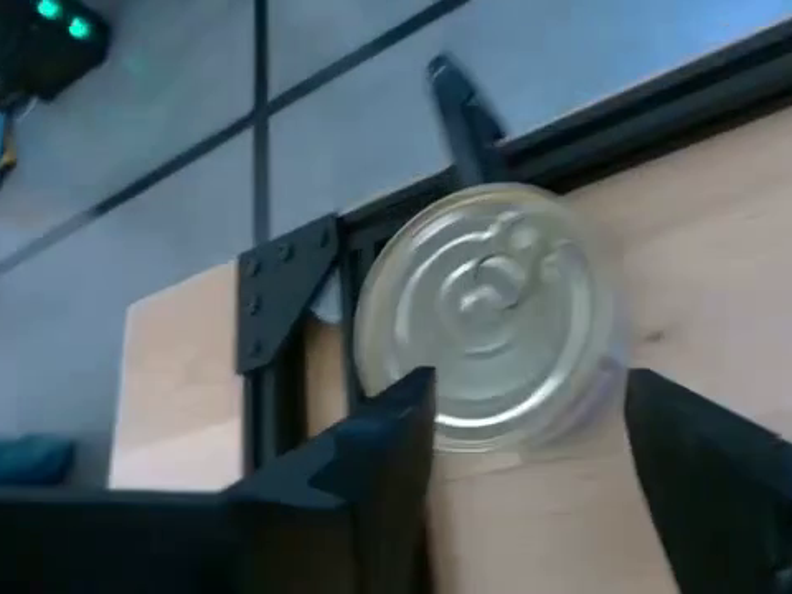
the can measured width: 0.089 metres.
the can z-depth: 0.174 metres.
